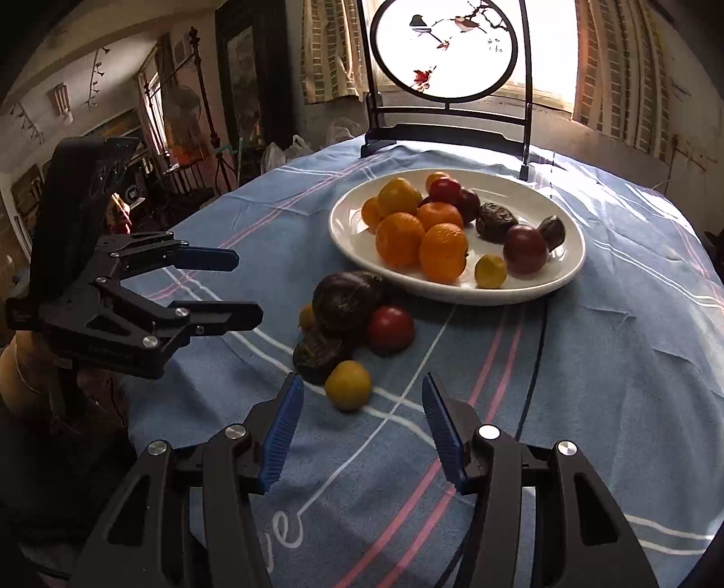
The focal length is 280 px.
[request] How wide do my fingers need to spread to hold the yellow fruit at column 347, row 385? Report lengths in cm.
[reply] roughly 2.6cm
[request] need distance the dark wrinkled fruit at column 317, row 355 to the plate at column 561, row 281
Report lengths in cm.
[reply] roughly 17.3cm
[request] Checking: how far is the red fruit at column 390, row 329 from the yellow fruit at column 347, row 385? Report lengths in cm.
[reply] roughly 4.3cm
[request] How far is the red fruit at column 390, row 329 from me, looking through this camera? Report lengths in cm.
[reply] roughly 16.5cm
